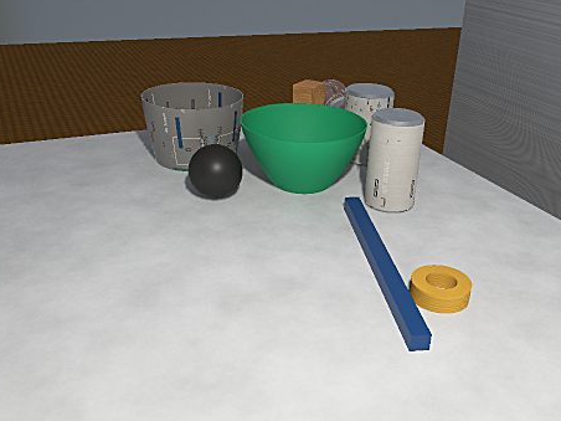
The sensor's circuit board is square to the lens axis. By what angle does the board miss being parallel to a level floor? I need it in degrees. 64°
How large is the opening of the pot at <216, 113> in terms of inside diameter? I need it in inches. 5.6 in
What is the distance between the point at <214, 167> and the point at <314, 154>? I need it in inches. 4.9 in
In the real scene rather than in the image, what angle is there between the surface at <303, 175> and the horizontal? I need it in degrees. 60°
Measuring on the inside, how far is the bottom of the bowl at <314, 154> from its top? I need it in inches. 3.3 in
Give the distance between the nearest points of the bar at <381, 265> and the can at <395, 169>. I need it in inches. 0.6 in
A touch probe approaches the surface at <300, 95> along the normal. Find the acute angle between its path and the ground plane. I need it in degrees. 0°
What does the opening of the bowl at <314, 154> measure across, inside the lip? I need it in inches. 6.6 in
